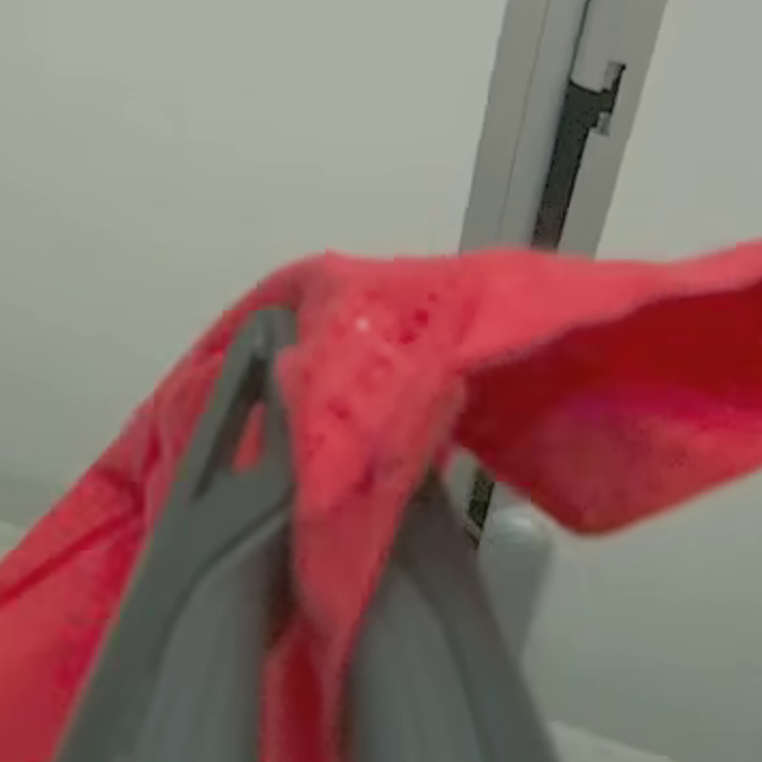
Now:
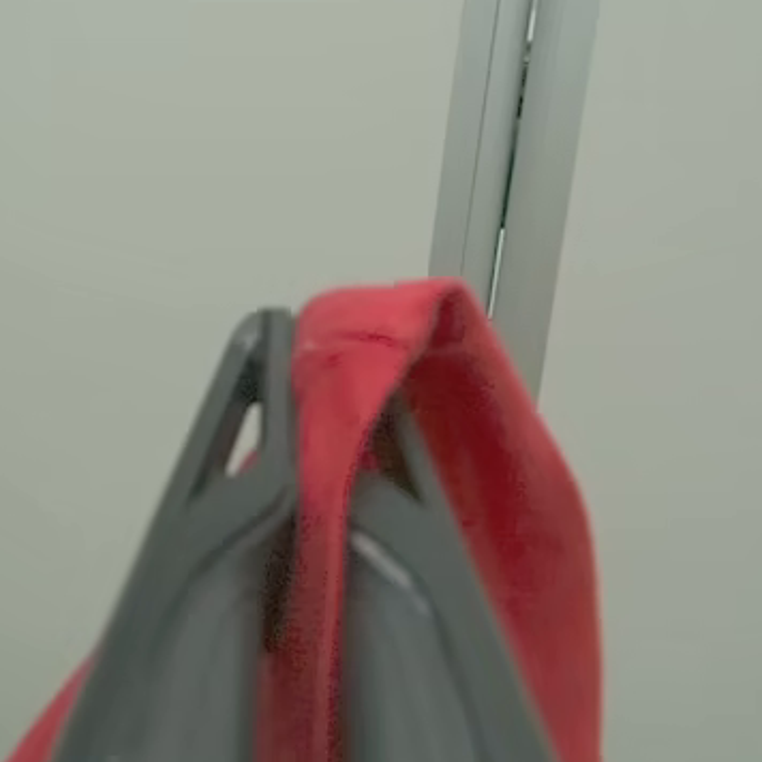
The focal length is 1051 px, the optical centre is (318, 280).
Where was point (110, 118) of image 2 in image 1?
out of view
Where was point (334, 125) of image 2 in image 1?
out of view
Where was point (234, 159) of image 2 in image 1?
out of view
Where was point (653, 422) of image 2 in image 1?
out of view
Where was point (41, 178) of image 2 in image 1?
out of view
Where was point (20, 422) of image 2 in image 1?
out of view
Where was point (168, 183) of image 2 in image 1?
out of view
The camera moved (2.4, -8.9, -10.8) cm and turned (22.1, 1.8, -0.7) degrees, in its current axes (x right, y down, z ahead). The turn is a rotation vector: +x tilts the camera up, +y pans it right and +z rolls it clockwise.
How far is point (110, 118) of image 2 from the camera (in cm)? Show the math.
Same point in image 1: out of view, so can't triangulate
Depth: about 63.9 cm
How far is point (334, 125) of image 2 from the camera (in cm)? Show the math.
Same point in image 1: out of view, so can't triangulate
Depth: about 59.7 cm
